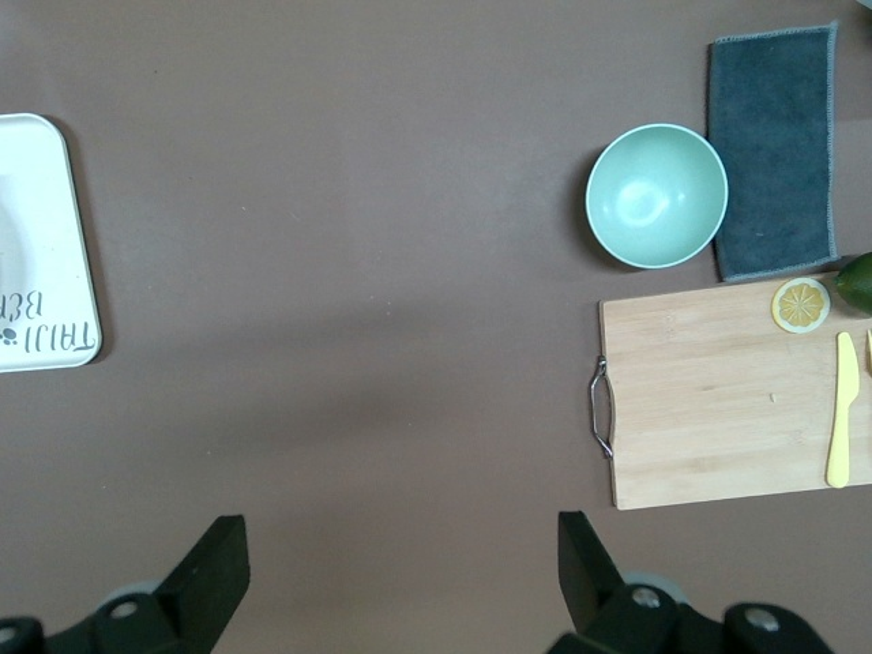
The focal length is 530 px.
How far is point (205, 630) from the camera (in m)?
0.12
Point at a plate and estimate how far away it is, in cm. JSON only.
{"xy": [49, 326], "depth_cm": 57.3}
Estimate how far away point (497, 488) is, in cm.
59.4
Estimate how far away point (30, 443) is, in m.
0.60
